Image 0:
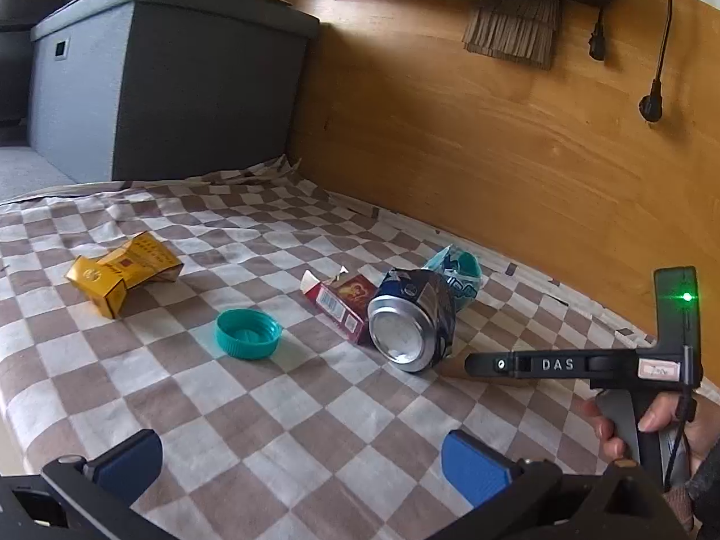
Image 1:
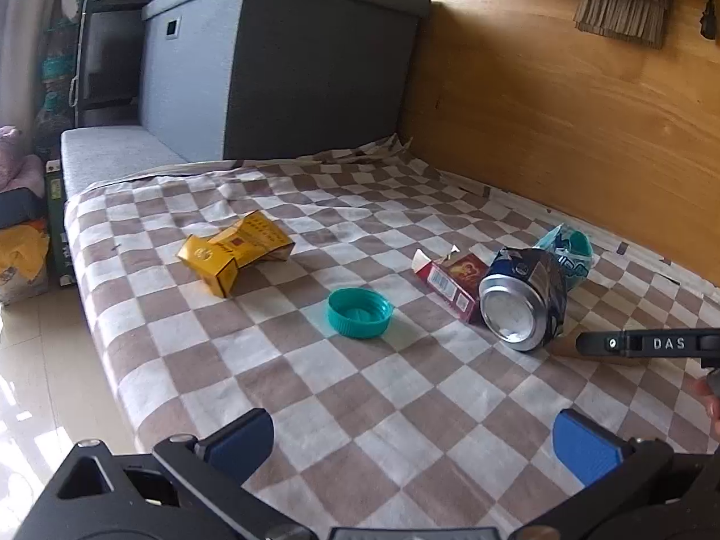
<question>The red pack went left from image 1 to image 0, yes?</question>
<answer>Yes</answer>
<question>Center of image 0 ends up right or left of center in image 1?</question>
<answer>Right</answer>
